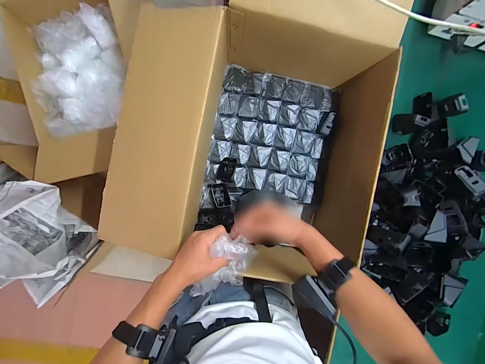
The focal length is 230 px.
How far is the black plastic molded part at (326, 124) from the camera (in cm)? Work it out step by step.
Endpoints: (332, 111), (322, 136)
True size ≈ 7.7 cm
Size in the image = √((332 − 322)² + (136 − 111)²) = 27 px
Depth = focal length × true size / size in the image = 230 × 7.7 / 27 = 65.6 cm
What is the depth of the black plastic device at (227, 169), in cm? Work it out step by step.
Endpoints: (230, 157), (222, 181)
True size ≈ 7.3 cm
Size in the image = √((230 − 222)² + (181 − 157)²) = 25 px
Depth = focal length × true size / size in the image = 230 × 7.3 / 25 = 67.2 cm
